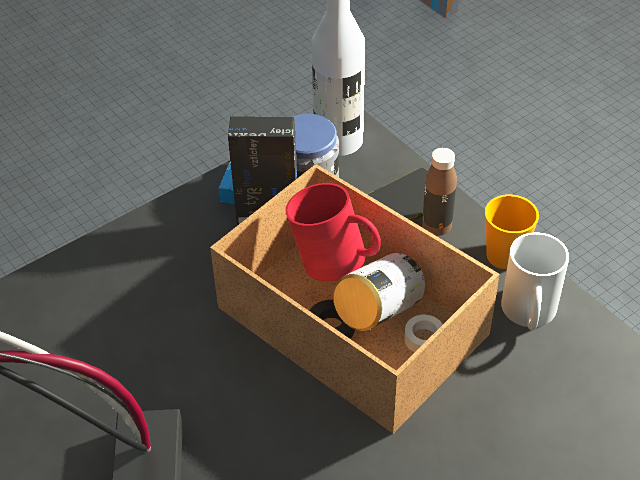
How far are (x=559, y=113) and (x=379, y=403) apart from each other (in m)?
1.974

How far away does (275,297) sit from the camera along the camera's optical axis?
51.60 inches

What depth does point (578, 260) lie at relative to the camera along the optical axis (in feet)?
8.860

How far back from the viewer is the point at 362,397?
1.306 m

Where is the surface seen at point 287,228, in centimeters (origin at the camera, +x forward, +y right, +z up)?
(147.0, -4.4, 1.6)

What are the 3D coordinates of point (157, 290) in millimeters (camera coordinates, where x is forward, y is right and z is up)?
(1464, -220, -69)

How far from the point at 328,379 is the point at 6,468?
40.0 centimetres

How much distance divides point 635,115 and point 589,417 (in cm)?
192.6

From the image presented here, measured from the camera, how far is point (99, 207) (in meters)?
2.850

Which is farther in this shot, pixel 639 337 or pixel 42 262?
pixel 42 262

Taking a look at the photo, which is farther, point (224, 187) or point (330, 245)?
point (224, 187)

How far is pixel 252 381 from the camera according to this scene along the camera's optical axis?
1.361 meters

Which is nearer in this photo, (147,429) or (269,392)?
(147,429)

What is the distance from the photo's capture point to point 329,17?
148.3 centimetres

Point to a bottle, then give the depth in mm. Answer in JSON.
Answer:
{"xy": [440, 193], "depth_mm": 1463}

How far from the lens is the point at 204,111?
122.27 inches

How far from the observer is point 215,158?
297.2 cm

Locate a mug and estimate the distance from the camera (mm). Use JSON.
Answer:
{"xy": [533, 290], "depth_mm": 1359}

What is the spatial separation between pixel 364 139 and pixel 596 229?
128.6 cm
